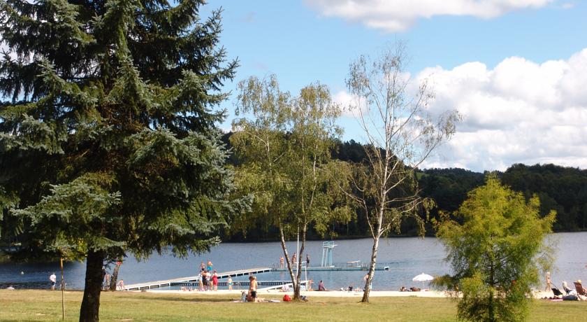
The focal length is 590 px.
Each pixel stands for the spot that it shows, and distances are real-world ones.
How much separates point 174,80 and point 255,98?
46.4 ft

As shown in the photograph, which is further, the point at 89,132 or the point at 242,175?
the point at 242,175

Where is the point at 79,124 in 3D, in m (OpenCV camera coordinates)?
(-4.55, -0.76, 12.54)

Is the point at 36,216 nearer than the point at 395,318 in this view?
Yes

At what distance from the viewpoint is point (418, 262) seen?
72.9 m

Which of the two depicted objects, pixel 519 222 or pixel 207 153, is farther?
pixel 519 222

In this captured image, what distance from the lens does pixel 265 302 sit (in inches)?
1045

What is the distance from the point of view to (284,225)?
94.1 ft

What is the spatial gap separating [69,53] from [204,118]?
134 inches

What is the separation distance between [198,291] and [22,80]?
26.6m

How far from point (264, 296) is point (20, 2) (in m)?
22.7

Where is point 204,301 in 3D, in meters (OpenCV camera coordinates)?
(-4.08, 6.42, 27.06)

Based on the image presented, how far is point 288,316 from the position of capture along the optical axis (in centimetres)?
1927

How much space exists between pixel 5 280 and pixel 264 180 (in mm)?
49286

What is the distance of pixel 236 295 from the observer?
32.7 m

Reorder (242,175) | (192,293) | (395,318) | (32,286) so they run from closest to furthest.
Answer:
(395,318) < (242,175) < (192,293) < (32,286)

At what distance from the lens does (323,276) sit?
5900 cm

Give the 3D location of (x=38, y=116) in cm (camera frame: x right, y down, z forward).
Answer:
(-550, -96, 1275)

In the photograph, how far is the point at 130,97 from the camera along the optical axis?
12797mm

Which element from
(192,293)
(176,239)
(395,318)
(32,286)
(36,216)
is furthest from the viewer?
(32,286)

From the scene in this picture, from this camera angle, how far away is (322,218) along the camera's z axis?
92.5 feet

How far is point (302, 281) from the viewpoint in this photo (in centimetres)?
5188

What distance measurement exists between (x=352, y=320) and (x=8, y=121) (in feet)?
37.2
